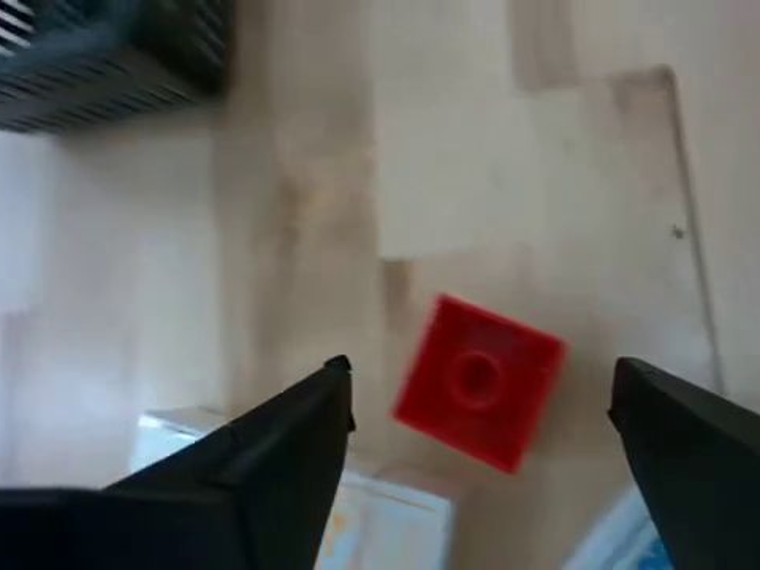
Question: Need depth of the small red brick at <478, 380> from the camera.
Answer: Looking through the camera, the small red brick at <478, 380> is about 0.121 meters away.

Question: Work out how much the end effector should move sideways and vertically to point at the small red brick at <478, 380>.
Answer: Depth aside, aligning with the small red brick at <478, 380> needs a move of 0.001 meters left and 0.006 meters down.

